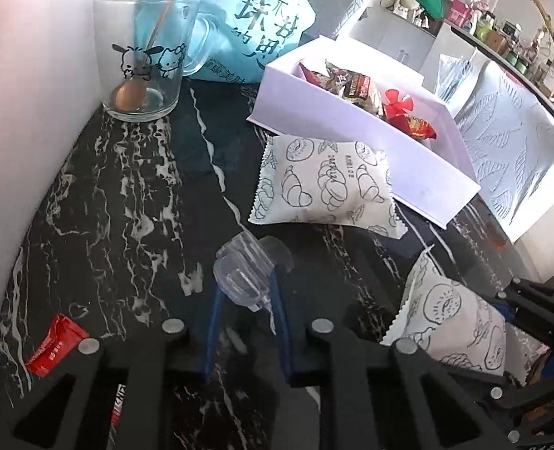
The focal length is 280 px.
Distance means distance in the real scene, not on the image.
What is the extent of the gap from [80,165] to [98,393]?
0.172m

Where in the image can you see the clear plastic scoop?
(245, 276)

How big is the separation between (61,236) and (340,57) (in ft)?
1.356

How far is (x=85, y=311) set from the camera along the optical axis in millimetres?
115

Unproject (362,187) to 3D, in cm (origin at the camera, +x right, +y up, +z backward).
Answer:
(5.4, 2.3, -16.8)

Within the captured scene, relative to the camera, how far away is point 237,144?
225mm

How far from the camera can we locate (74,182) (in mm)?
154

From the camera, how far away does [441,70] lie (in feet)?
4.024

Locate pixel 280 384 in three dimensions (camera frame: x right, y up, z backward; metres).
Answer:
(0.004, -0.083, -0.128)

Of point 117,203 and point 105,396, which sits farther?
point 117,203

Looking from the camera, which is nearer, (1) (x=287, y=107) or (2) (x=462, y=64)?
(1) (x=287, y=107)

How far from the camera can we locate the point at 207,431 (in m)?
0.103

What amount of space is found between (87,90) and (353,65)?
35.8cm

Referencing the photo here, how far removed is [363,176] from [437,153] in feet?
0.740

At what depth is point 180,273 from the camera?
5.78 inches

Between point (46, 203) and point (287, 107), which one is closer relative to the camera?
point (46, 203)

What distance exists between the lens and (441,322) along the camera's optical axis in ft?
0.371

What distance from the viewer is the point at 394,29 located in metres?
1.746
